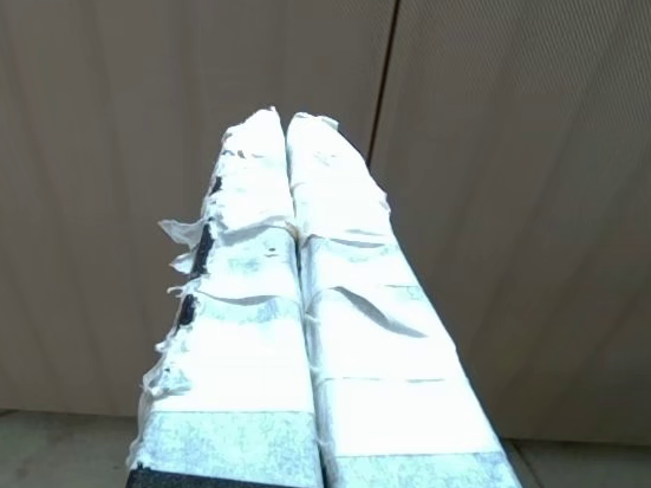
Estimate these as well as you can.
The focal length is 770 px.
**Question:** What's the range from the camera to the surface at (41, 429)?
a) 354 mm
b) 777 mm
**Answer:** b) 777 mm

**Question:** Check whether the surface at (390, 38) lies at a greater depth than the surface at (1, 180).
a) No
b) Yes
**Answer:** a) No

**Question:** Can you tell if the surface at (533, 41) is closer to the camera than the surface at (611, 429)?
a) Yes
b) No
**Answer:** a) Yes

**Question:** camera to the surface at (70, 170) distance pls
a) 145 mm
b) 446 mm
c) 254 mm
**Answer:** b) 446 mm

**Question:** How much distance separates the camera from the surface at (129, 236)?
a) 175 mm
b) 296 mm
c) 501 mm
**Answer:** c) 501 mm

